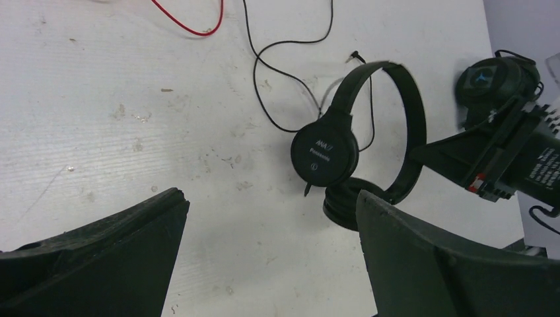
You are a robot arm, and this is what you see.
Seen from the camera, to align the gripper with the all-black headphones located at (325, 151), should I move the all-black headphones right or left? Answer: left
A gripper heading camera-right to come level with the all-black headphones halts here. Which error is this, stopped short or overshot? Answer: stopped short
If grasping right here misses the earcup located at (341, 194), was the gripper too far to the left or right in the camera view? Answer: left
